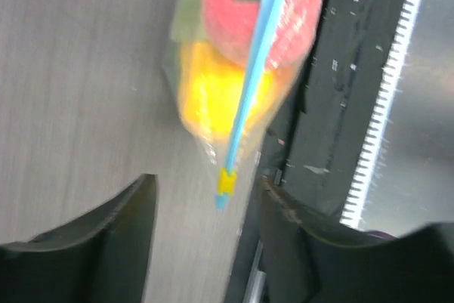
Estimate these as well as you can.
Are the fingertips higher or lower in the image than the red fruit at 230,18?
Lower
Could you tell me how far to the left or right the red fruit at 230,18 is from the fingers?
Right 1.4 cm
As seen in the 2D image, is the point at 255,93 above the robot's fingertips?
Yes
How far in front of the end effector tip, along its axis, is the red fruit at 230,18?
8.0 cm
